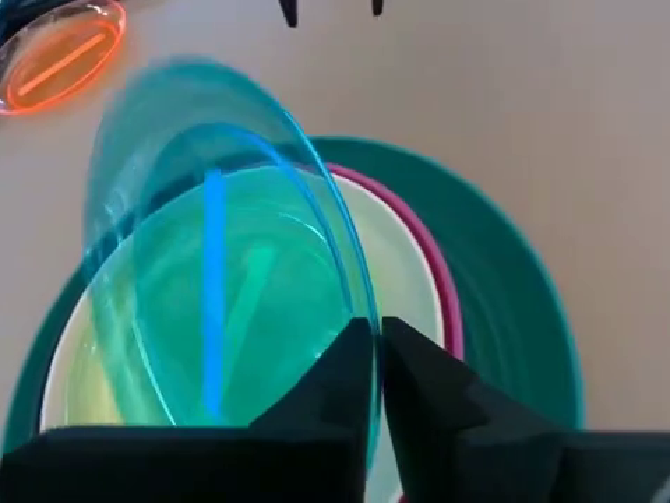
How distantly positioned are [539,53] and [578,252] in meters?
0.142

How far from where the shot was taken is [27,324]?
0.943ft

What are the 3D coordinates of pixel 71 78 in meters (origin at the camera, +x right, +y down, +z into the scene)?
(-0.245, -0.160, 0.416)

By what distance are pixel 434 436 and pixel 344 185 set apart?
0.155 m

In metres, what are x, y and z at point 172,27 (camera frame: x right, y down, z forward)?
(-0.150, -0.206, 0.415)

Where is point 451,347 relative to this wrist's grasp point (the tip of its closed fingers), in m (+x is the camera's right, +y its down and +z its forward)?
(0.031, 0.013, 0.048)

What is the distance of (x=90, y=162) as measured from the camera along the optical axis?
1.147ft

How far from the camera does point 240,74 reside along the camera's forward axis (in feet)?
1.161

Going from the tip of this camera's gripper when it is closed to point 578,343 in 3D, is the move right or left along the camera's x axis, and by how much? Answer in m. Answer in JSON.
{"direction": "right", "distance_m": 0.098}

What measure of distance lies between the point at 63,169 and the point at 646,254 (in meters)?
0.394

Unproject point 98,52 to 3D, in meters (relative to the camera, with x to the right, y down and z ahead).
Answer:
(-0.224, -0.188, 0.424)

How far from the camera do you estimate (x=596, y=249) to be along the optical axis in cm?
21.6

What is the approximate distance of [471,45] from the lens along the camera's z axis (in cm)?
30.3

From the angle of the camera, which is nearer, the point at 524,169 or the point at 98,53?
the point at 524,169

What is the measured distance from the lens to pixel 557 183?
23.8 cm

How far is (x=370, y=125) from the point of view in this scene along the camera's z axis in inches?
11.51

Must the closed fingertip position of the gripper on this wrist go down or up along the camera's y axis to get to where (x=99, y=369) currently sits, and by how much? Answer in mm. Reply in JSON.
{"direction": "down", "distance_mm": 35}

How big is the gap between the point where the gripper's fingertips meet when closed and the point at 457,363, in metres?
0.033

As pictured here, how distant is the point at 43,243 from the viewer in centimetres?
32.0

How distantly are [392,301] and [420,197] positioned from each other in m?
0.064

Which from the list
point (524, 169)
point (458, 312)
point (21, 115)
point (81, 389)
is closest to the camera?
point (458, 312)

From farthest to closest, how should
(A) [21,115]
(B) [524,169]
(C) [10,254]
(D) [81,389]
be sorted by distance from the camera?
1. (A) [21,115]
2. (C) [10,254]
3. (B) [524,169]
4. (D) [81,389]

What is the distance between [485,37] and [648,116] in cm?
11.6

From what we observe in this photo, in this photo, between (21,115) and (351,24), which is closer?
(351,24)

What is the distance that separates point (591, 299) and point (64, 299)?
0.838 ft

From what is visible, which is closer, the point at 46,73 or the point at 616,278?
the point at 616,278

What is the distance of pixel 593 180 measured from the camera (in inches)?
9.21
